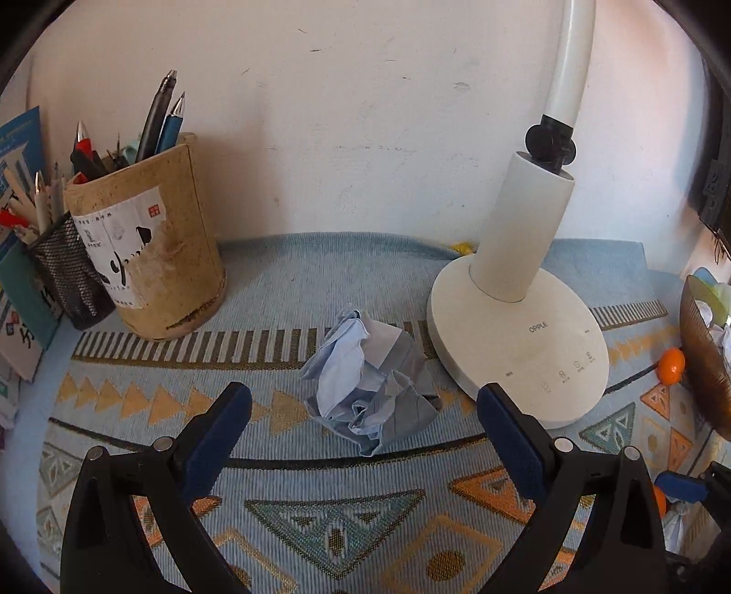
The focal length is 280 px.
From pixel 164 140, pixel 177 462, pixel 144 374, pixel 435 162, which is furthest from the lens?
pixel 435 162

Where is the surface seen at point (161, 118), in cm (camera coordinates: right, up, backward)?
(-10.4, 9.7, -9.3)

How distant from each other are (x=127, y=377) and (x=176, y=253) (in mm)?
95

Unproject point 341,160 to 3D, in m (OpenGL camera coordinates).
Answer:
(-0.016, 0.106, -0.186)

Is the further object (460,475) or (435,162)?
(435,162)

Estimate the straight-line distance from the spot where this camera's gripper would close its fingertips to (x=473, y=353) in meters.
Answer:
0.070

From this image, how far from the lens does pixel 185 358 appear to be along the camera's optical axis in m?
0.155

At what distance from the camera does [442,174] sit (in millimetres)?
199

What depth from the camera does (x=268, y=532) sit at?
0.093 m

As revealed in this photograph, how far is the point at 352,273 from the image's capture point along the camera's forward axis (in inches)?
8.67

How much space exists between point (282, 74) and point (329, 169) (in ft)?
0.267

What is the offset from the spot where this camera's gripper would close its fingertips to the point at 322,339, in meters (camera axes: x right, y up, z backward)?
(-0.025, 0.013, -0.045)

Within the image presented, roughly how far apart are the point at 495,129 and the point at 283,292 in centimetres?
21.0

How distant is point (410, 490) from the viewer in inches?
4.49

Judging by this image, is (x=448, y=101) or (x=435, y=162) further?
(x=435, y=162)

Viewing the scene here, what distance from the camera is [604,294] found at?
0.766 ft

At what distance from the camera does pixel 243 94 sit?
138 mm

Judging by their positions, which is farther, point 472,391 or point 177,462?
point 472,391

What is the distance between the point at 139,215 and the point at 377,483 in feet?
0.588

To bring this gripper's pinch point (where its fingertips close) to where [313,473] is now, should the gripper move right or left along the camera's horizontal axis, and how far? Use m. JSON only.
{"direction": "left", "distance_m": 0.024}

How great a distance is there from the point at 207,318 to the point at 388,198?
0.539 ft

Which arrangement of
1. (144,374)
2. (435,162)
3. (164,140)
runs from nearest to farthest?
1. (164,140)
2. (144,374)
3. (435,162)

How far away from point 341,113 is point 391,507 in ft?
0.771

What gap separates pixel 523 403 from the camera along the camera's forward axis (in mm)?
132

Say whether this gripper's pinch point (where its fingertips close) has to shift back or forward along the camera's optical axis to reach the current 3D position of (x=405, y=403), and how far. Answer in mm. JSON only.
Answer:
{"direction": "back", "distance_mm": 22}

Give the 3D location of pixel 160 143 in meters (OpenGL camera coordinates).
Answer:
(-0.107, 0.086, -0.102)

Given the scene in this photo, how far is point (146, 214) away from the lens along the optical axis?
10.7cm
